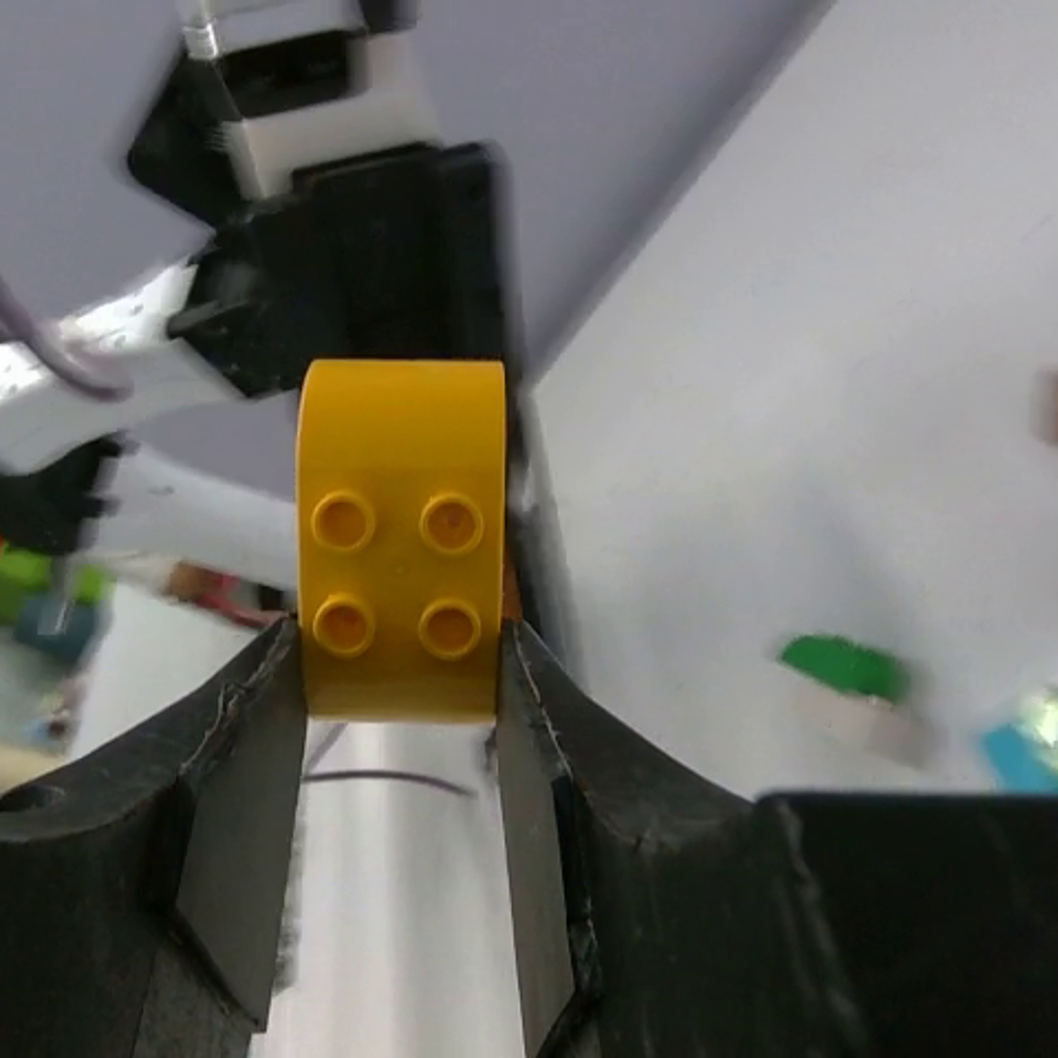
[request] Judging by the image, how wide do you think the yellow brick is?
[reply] It's about 0.031 meters across.
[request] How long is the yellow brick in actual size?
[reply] Estimated 0.057 meters.
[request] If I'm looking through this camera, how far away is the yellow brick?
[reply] 0.131 meters from the camera.
